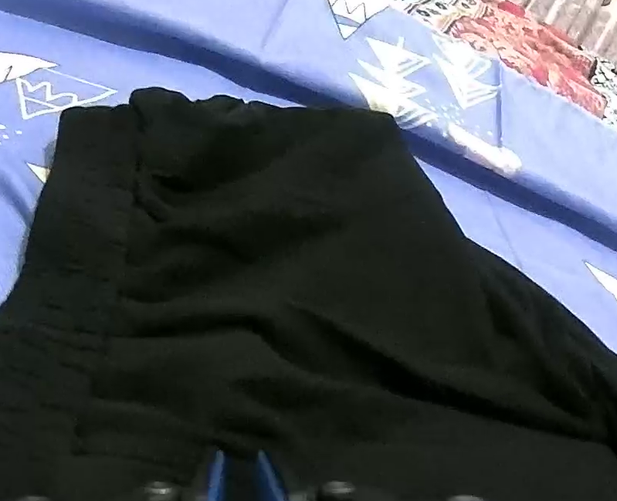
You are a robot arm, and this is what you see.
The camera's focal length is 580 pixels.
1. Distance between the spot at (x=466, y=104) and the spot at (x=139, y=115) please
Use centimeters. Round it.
Approximately 38 centimeters.
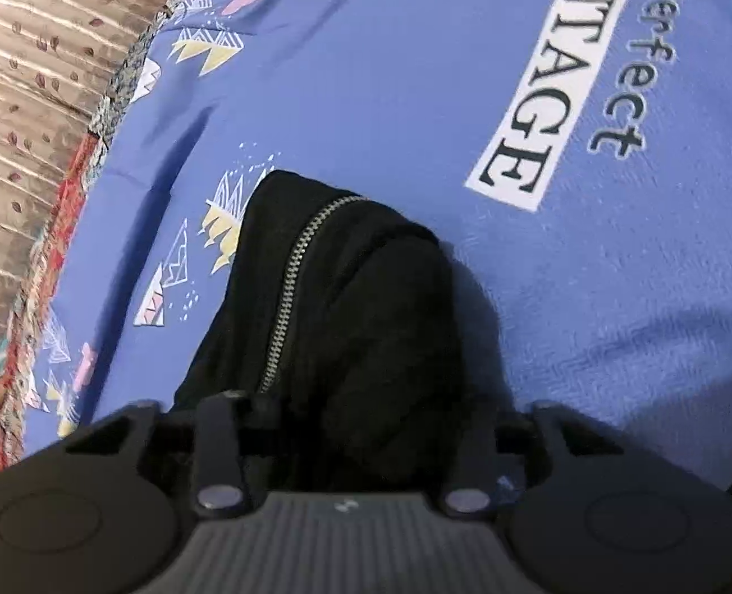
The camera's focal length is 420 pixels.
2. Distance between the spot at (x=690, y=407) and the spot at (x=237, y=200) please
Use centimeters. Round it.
Approximately 33 centimeters.
